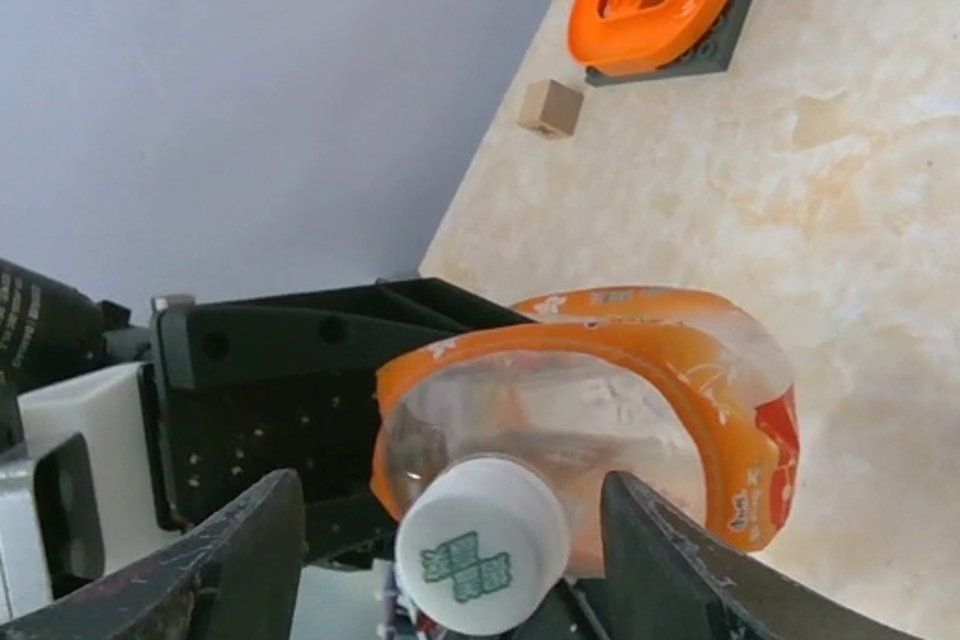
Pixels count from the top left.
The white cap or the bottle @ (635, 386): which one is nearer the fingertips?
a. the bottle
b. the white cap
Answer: b
